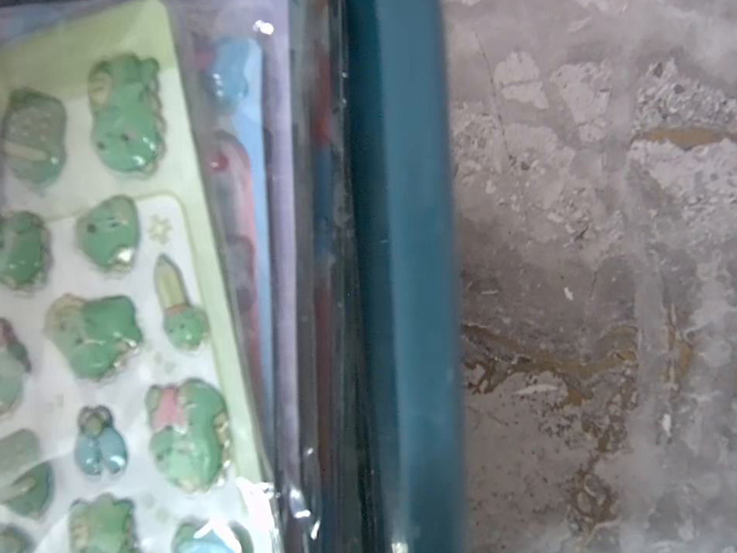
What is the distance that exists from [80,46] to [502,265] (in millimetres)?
98

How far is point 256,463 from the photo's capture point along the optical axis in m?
0.088

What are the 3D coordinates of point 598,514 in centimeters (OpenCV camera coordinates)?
(5.9, 5.7, 12.3)

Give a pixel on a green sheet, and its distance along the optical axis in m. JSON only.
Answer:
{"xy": [36, 354], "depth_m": 0.102}

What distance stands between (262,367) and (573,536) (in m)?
0.092

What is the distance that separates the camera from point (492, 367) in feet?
0.444

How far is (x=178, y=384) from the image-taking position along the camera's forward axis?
0.091m

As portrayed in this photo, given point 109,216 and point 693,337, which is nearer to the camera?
point 109,216

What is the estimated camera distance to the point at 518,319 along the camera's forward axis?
0.134 meters

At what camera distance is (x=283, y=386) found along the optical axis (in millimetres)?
87

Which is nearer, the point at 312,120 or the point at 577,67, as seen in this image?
the point at 312,120

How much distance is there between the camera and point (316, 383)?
0.089 m

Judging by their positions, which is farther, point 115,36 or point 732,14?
point 732,14

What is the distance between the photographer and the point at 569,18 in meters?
0.133

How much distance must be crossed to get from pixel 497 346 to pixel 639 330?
0.120 feet

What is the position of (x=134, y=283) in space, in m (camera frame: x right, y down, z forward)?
(-0.038, 0.001, 0.092)

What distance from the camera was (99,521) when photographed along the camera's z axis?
99mm

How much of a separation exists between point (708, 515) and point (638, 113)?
9.5 centimetres
